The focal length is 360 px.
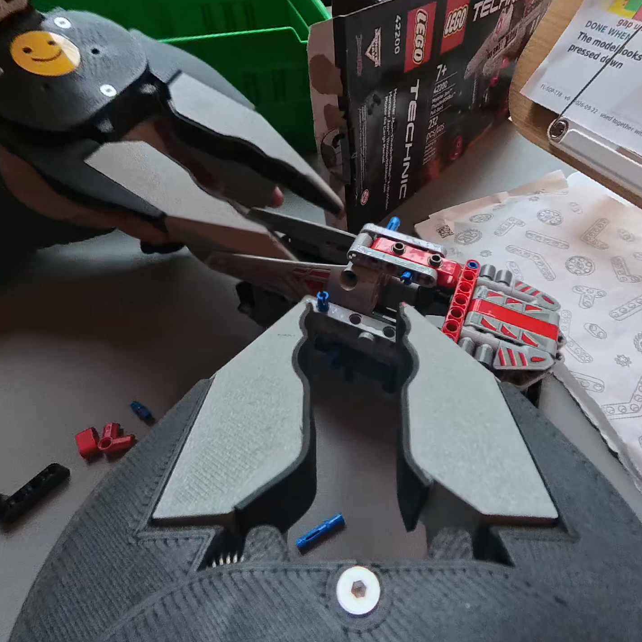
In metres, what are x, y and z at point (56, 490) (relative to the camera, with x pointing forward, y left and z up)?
(0.193, 0.131, -0.086)

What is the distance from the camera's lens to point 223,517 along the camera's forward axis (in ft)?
0.206

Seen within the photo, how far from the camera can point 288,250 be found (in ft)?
0.590

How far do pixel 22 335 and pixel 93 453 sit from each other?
113mm

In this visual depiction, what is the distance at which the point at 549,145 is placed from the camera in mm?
256

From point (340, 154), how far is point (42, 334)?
0.227m

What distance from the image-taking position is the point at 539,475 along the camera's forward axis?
0.065 meters

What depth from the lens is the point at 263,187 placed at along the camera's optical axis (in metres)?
0.218

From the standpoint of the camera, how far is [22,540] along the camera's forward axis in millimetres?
180

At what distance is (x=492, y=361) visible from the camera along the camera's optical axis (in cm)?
14.1

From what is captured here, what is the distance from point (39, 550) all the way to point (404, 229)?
0.978 feet

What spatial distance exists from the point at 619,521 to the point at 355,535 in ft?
0.437

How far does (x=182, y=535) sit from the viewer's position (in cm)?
6.1

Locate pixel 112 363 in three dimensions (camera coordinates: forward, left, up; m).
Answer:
(0.240, 0.127, -0.027)

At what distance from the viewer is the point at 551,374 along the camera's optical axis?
207 millimetres

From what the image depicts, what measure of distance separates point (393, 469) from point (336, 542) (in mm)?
45

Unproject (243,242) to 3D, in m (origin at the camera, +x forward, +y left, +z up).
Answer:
(0.176, 0.034, 0.036)

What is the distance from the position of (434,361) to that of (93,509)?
3.18 inches
